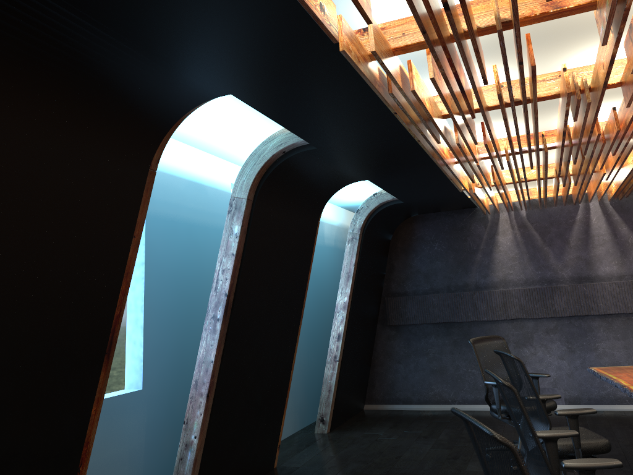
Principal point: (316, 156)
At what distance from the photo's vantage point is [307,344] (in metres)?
8.39

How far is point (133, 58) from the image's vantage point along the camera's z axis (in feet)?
9.61

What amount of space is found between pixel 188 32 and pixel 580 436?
412 cm

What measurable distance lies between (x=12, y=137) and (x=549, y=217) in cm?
779

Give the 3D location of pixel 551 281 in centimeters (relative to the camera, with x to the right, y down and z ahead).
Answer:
(357, 190, 825)

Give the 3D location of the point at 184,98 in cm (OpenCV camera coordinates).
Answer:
(-84, -37, 346)

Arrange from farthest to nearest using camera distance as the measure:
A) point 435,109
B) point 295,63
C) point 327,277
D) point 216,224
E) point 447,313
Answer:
1. point 327,277
2. point 447,313
3. point 216,224
4. point 435,109
5. point 295,63

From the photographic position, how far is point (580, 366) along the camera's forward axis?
7.85 m

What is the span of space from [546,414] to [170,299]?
11.6ft

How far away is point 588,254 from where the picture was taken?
8.14 metres

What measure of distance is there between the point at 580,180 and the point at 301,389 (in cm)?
483

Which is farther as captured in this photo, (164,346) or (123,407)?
(164,346)

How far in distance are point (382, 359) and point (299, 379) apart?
5.46 ft

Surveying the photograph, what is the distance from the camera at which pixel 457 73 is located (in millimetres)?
3099

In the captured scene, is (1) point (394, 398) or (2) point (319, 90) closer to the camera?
(2) point (319, 90)

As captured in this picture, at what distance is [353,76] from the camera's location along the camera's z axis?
11.0 feet

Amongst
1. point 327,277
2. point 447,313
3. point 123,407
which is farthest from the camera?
point 327,277

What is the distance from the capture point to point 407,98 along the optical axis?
3443 mm

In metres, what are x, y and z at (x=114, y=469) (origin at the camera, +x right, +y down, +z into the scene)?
(-1.67, 2.60, 4.49)

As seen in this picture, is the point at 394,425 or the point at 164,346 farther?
the point at 394,425

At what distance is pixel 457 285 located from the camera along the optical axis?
8746mm

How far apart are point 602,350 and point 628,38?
6204mm

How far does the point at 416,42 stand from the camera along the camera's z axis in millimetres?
3109
